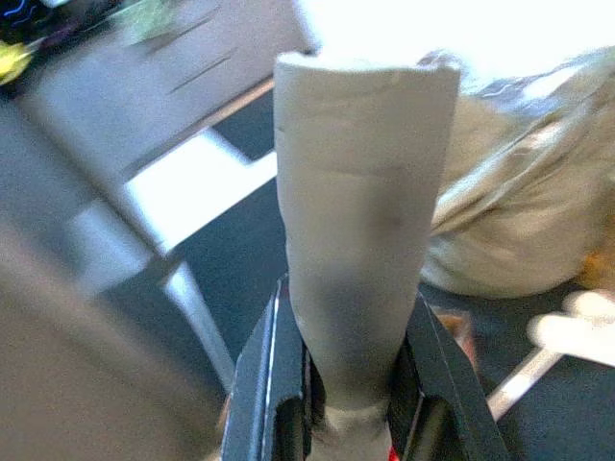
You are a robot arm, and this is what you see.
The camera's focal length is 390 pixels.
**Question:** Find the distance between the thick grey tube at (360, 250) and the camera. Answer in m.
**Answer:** 0.060 m

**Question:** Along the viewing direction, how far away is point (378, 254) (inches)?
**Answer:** 2.4 in

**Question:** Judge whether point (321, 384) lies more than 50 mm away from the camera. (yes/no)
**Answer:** yes

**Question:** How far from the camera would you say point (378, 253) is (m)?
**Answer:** 0.060 m

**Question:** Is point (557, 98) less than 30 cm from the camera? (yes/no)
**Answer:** no

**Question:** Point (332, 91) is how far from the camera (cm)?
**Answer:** 6.1 cm

